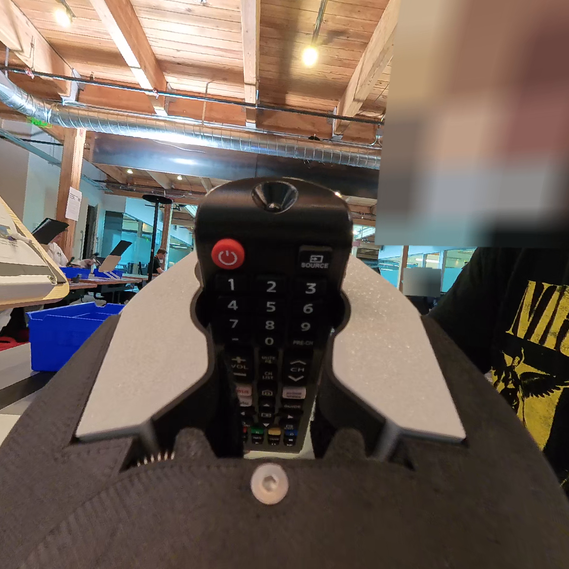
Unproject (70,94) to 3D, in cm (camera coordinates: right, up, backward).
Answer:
(-283.8, 251.6, -375.0)

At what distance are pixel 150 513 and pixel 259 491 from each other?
0.017m

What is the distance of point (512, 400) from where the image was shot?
0.363m

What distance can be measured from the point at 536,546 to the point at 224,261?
8.4cm

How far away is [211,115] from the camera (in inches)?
163.10

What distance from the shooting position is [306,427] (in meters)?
0.137

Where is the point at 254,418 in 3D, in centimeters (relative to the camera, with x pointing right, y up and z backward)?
(-1.4, -5.9, -13.4)

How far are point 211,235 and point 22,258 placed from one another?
399 millimetres

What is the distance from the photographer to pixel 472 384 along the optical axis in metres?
0.072

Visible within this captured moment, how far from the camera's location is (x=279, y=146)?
392.5 cm

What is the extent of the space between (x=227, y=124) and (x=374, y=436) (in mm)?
4762

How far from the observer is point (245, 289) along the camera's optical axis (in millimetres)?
96

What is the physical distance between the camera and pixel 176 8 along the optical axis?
275.9 cm

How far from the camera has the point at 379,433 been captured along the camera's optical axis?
0.066 meters

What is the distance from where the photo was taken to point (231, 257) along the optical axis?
89 millimetres

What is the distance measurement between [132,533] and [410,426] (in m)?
0.052

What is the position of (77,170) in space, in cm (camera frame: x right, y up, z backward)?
(-293.8, 160.8, -403.8)
